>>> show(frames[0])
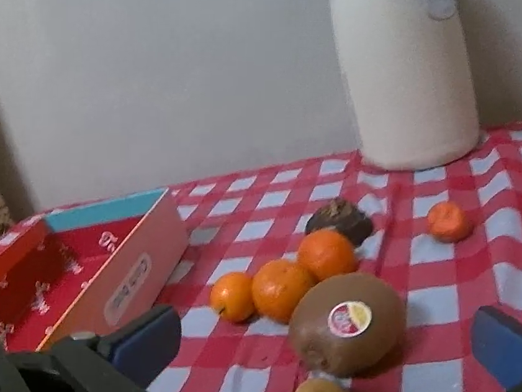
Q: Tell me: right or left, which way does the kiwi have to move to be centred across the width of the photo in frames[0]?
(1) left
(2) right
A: (1) left
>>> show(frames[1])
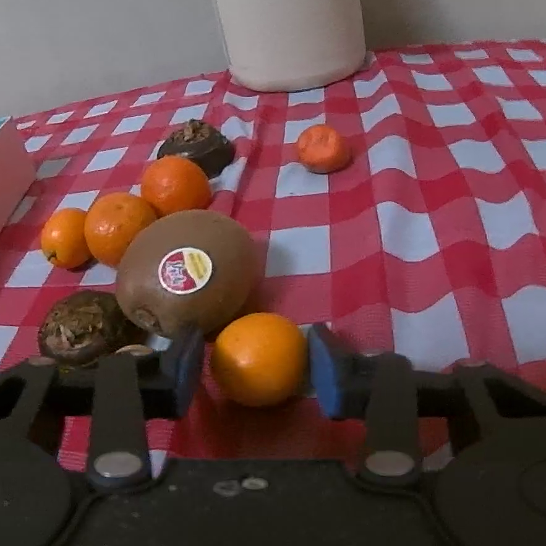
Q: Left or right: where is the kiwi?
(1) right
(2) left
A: (2) left
